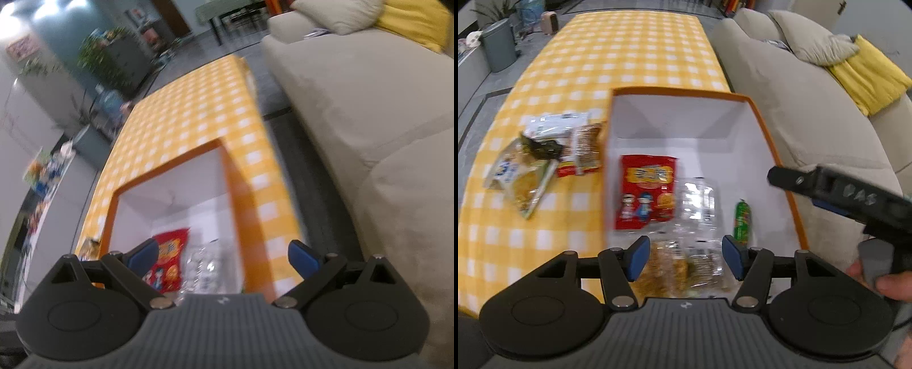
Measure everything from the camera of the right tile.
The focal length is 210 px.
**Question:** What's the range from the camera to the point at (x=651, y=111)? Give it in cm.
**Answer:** 31.2cm

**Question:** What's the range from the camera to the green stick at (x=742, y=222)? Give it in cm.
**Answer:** 31.1cm

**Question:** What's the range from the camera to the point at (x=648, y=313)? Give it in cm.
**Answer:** 5.5cm

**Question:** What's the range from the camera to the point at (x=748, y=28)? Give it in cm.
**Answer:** 81.9cm

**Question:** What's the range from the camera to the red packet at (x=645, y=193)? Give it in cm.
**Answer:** 29.5cm

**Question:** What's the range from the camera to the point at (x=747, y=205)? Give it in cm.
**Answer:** 33.1cm

